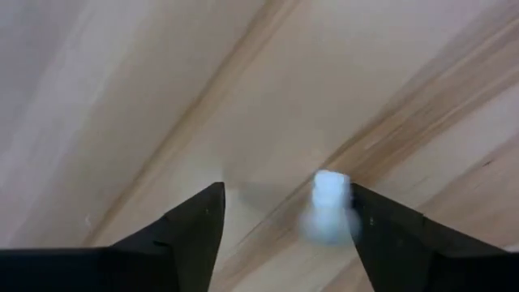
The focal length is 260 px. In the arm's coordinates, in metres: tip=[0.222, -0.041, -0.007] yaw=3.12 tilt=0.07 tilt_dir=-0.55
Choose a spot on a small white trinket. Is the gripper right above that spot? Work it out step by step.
Small white trinket: at (329, 206)
Spot straight below the gripper: (285, 189)
Error right in the picture ≈ 0.019 m
Error up in the picture ≈ -0.008 m
Picture right, in the arm's axes = (cos(yaw), sin(yaw)) = (cos(3.12), sin(3.12)) = (-1.000, 0.022)
Picture up, in the arm's axes = (-sin(yaw), cos(yaw)) = (-0.022, -1.000)
Move = error right × picture right + error up × picture up = 0.019 × (-1.000, 0.022) + (-0.008) × (-0.022, -1.000) = (-0.019, 0.008) m
Target = tip + move = (0.222, -0.041) + (-0.019, 0.008) = (0.203, -0.033) m
Length of the move = √((-0.019)² + 0.008²) = 0.021 m
Lined up (within 0.02 m)? 0.021 ≥ 0.02, so no
